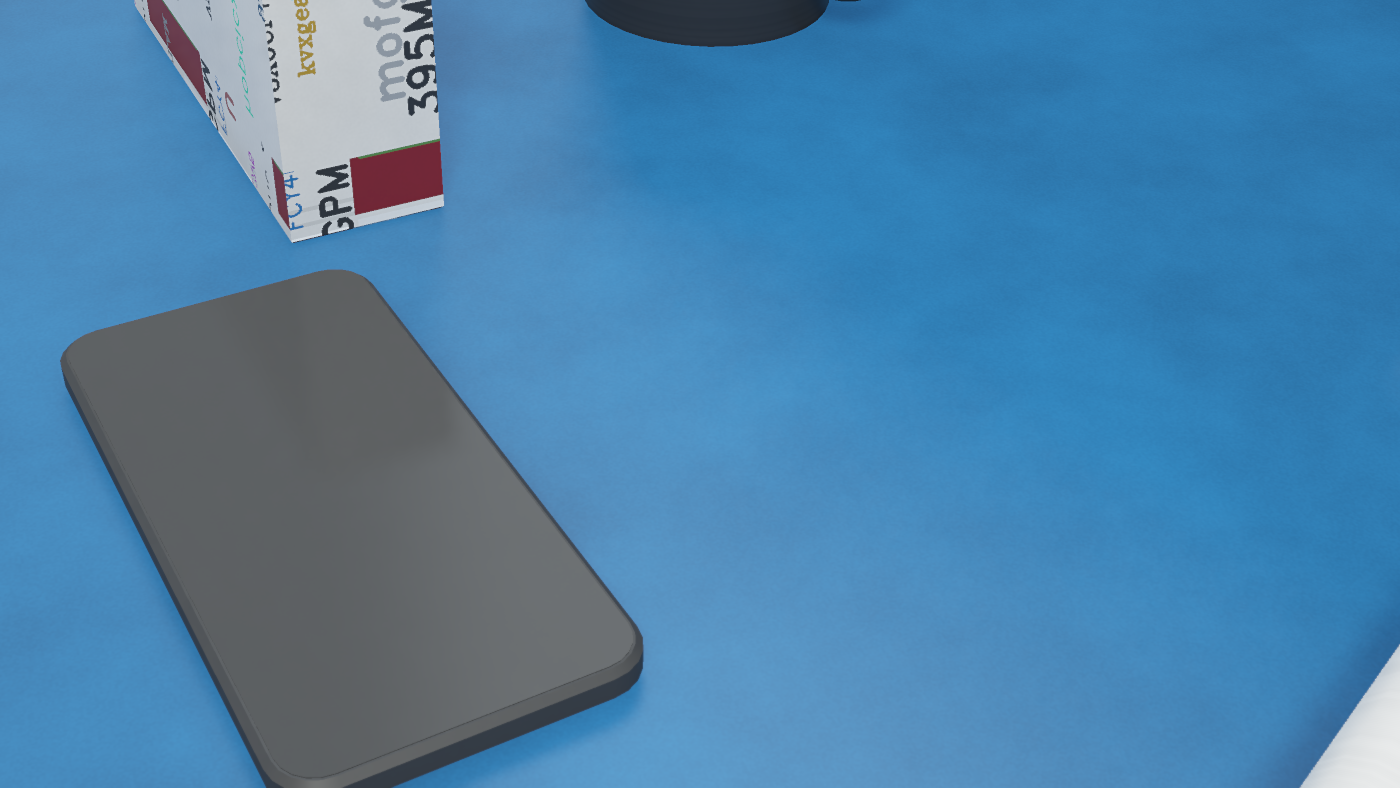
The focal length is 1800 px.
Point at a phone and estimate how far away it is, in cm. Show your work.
Location: (344, 535)
Endpoints: (174, 604), (495, 443)
Apparent span = √((495 - 174)² + (604 - 443)²) = 359 px
Actual span ≈ 7.5 cm
Distance = focal length · actual span / apparent span = 1800 · 7.5 / 359 = 37.6 cm
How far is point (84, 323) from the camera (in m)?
0.431
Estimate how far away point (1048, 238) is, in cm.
47.5
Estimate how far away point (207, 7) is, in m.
0.474
